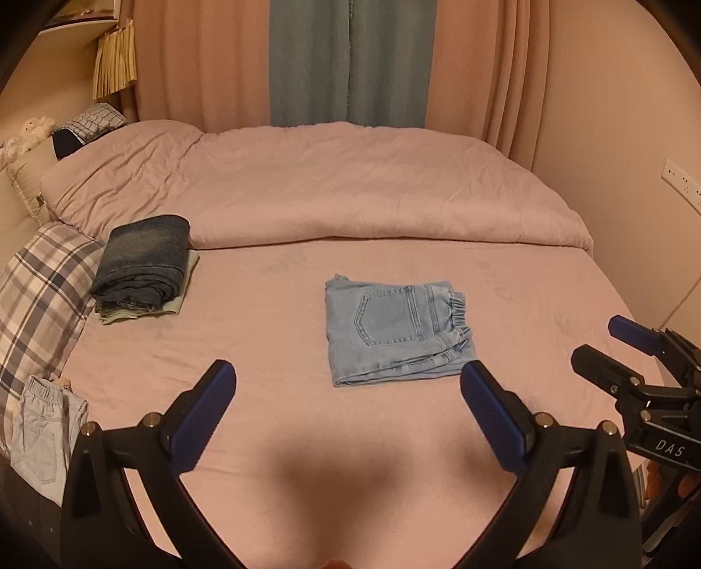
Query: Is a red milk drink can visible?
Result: No
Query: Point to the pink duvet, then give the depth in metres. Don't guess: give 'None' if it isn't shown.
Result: [329, 184], 0.657 m
